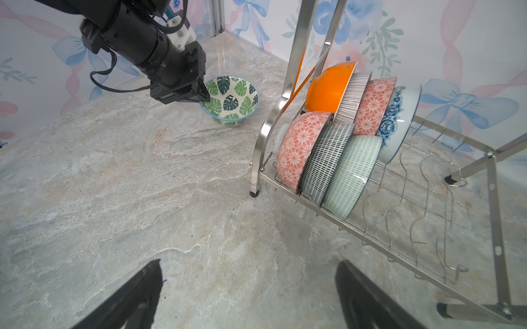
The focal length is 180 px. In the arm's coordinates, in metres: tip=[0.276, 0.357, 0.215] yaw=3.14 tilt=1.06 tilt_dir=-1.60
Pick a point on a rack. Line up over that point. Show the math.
Rack: pixel (432, 267)
Going straight down, the gripper lands at: (240, 286)
Gap right in the picture ≈ 0.295 m
Gap up in the picture ≈ 0.021 m
Picture right, in the arm's axes = (cos(yaw), sin(yaw)) = (cos(3.14), sin(3.14)) = (-1.000, 0.002)
Picture up, in the arm's axes = (-sin(yaw), cos(yaw)) = (-0.002, -1.000)
Move = gap right × picture right + gap up × picture up = 0.295 × (-1.000, 0.002) + 0.021 × (-0.002, -1.000) = (-0.295, -0.020) m
Goal = tip + move = (0.276, 0.357) + (-0.295, -0.020) = (-0.019, 0.337) m
Length of the move = √((-0.295)² + (-0.020)²) = 0.296 m
Lined up to begin with (within 0.02 m)? 0.296 ≥ 0.02, so no
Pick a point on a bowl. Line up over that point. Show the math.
Bowl: pixel (235, 97)
Going straight down, the gripper lands at: (240, 286)
Gap right in the picture ≈ -0.021 m
Gap up in the picture ≈ 0.349 m
Picture right, in the arm's axes = (cos(yaw), sin(yaw)) = (cos(3.14), sin(3.14)) = (-1.000, 0.002)
Picture up, in the arm's axes = (-sin(yaw), cos(yaw)) = (-0.002, -1.000)
Move = gap right × picture right + gap up × picture up = -0.021 × (-1.000, 0.002) + 0.349 × (-0.002, -1.000) = (0.020, -0.349) m
Goal = tip + move = (0.276, 0.357) + (0.020, -0.349) = (0.296, 0.008) m
Length of the move = √(0.020² + (-0.349)²) = 0.350 m
Lined up to begin with (within 0.02 m)? 0.350 ≥ 0.02, so no
